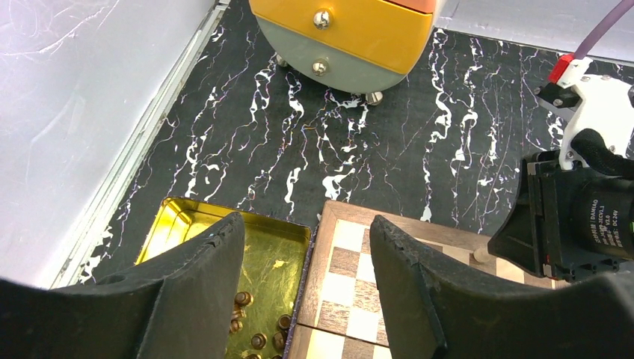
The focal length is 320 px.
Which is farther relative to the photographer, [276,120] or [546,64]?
[546,64]

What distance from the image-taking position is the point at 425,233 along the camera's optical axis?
37.7 cm

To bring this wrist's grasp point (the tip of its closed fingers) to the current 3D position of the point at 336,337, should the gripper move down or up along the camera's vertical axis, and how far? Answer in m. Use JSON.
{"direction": "down", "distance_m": 0.139}

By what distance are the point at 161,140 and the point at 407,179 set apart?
0.34 metres

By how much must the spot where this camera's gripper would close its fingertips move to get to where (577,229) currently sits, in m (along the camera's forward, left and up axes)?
(0.078, -0.192, -0.015)

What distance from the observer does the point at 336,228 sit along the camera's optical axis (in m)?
0.38

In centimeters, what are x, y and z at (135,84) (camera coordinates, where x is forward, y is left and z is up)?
(46.8, 25.6, 14.2)

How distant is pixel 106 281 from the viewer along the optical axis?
74 mm

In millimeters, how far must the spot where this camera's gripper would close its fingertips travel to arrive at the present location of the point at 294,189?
275

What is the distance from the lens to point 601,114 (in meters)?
0.22

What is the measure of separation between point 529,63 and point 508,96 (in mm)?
88

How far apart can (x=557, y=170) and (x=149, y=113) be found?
1.646 ft

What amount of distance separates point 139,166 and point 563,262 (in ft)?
1.53

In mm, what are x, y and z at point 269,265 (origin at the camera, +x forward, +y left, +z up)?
(373, 48, -96)

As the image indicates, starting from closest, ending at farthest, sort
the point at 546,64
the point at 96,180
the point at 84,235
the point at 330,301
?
1. the point at 330,301
2. the point at 84,235
3. the point at 96,180
4. the point at 546,64

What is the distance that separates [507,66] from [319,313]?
1.622 ft

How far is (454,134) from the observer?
1.534ft

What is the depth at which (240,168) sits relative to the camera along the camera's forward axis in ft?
1.42

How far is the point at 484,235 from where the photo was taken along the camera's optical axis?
40.3cm

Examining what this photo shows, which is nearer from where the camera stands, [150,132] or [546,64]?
[150,132]

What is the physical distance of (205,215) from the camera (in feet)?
1.30

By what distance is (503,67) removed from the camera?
52.7cm

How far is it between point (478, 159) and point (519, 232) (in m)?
0.19

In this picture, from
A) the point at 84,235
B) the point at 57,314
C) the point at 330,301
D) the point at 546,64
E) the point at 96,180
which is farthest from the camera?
the point at 546,64

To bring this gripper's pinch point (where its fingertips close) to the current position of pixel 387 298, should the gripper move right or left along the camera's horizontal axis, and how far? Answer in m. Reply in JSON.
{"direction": "right", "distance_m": 0.029}

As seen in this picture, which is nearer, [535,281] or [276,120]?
[535,281]

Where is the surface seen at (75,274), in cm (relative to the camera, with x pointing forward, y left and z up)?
(37.4, 27.7, -10.7)
